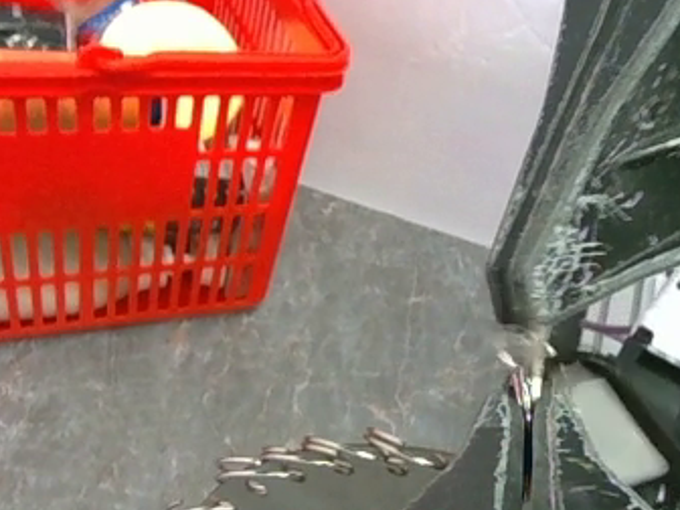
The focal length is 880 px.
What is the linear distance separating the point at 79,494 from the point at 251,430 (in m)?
0.115

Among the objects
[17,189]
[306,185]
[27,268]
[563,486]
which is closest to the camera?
[563,486]

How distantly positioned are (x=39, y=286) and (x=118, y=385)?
0.280ft

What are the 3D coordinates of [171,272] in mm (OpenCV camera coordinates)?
(-117, 13, 675)

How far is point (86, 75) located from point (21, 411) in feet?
0.787

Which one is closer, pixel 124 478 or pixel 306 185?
pixel 124 478

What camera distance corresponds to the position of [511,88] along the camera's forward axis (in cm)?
80.0

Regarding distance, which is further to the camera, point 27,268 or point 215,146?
point 27,268

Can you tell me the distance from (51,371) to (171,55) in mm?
252

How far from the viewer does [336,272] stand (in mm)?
785

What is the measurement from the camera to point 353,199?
36.73 inches

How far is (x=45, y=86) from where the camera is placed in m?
0.524

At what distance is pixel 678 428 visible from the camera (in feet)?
1.662

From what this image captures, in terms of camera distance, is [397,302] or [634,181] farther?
[397,302]

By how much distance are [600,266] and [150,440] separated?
508 millimetres

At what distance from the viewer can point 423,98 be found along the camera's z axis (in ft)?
2.749

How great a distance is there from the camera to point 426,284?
0.788 metres

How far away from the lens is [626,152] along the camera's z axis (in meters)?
0.163

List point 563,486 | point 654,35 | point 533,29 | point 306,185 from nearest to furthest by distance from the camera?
point 563,486 < point 654,35 < point 533,29 < point 306,185

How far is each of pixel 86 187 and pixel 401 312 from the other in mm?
276

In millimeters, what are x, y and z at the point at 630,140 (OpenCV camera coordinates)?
(56, -23, 164)

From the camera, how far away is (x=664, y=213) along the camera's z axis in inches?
6.71

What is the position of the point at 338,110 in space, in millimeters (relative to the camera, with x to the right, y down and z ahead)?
(3, -140, 879)
